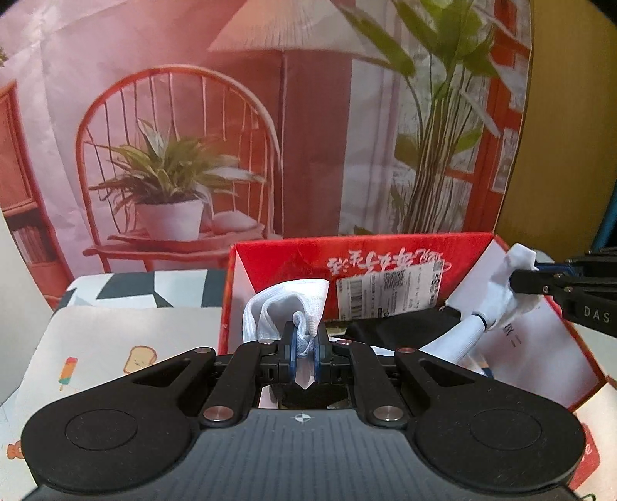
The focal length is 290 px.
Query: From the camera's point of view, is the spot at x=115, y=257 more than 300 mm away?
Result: yes
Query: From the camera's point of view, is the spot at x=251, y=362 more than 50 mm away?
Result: yes
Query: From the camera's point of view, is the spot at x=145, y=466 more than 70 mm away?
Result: no
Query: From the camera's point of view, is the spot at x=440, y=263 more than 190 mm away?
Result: yes
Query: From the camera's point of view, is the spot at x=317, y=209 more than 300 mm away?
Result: yes
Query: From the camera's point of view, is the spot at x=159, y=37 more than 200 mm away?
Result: yes
